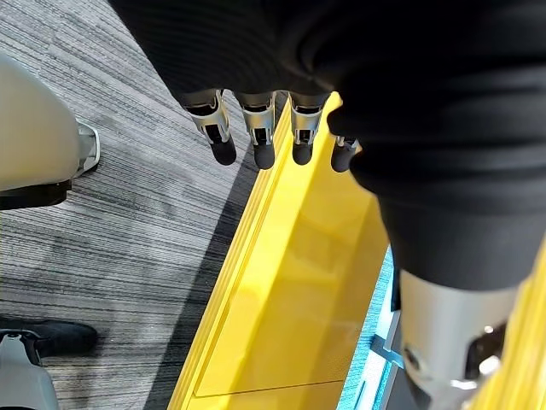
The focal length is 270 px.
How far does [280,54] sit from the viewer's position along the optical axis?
0.066 metres

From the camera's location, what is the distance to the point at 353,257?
0.622 m

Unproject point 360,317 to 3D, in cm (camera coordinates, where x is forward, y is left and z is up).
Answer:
(66.7, -20.3, -24.1)

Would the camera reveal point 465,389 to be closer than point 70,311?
Yes

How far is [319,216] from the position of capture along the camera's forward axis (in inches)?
20.93

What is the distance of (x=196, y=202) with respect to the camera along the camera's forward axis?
0.594 meters

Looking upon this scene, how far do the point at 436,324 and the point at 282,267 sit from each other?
421mm

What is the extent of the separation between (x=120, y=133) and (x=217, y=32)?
0.541 meters

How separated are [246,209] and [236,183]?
0.198 meters

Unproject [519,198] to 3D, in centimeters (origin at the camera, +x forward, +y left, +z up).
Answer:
(4.8, -4.3, 0.4)

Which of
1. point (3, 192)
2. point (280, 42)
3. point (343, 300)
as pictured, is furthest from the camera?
point (343, 300)

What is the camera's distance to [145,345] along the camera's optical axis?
0.556 m

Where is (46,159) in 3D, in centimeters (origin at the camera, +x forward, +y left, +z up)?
(16.1, 14.0, 3.7)

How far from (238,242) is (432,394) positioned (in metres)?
0.393

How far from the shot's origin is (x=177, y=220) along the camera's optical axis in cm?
57.3

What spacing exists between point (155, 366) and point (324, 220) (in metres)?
0.474

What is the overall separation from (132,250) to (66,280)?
11.3cm

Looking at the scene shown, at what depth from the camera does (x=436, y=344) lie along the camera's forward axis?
0.067m

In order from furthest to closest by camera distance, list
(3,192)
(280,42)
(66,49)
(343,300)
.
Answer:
(343,300) → (66,49) → (3,192) → (280,42)

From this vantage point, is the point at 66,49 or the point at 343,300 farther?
the point at 343,300

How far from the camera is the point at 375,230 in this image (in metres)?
0.673

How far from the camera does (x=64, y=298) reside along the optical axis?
0.475m
